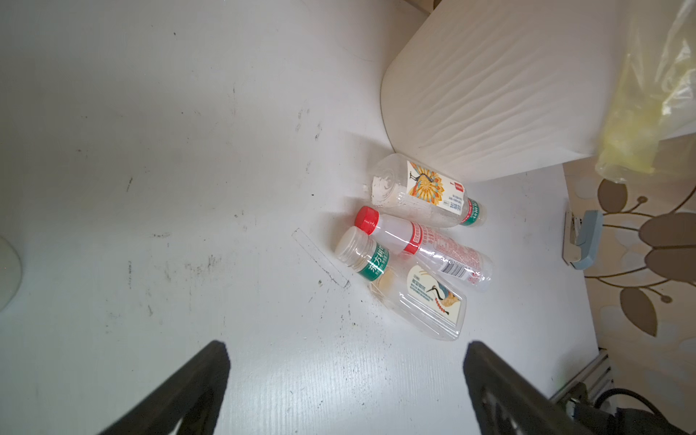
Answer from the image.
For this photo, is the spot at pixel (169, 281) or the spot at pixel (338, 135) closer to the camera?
spot at pixel (169, 281)
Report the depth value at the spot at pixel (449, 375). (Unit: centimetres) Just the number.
34.8
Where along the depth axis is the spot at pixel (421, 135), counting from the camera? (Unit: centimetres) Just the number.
31.2
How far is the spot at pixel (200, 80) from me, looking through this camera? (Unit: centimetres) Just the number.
23.5
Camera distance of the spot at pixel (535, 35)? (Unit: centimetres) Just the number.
19.2
